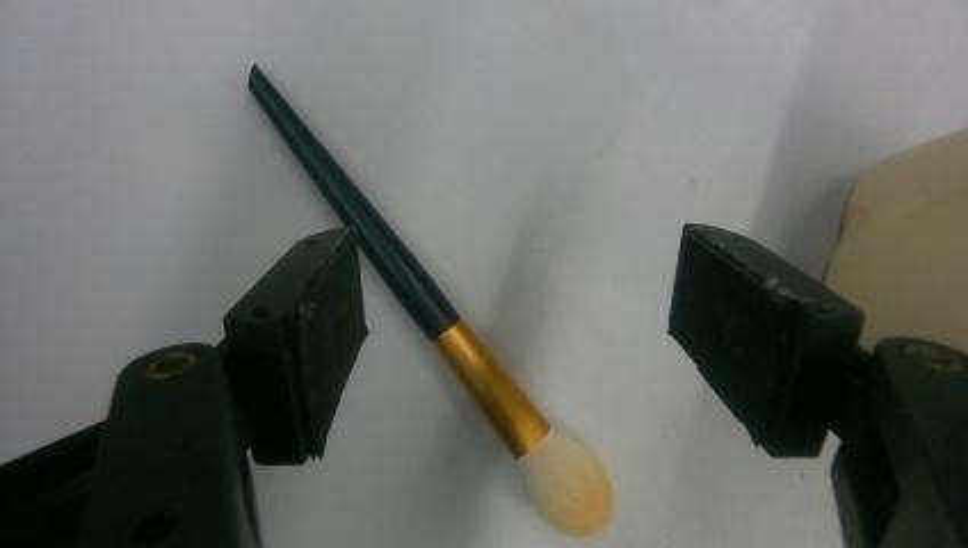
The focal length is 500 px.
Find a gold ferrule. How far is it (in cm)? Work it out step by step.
Location: (521, 428)
Edges: (445, 331), (536, 445)
Apparent size = √((536 − 445)² + (445 − 331)²) = 146 px
Physical size ≈ 4.5 cm
Distance = focal length × physical size / apparent size = 500 × 4.5 / 146 = 15.4 cm
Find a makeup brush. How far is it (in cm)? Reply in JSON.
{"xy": [562, 471], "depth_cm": 15.5}
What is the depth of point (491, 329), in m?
0.163
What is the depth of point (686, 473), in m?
0.168
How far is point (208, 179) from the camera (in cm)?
15.7
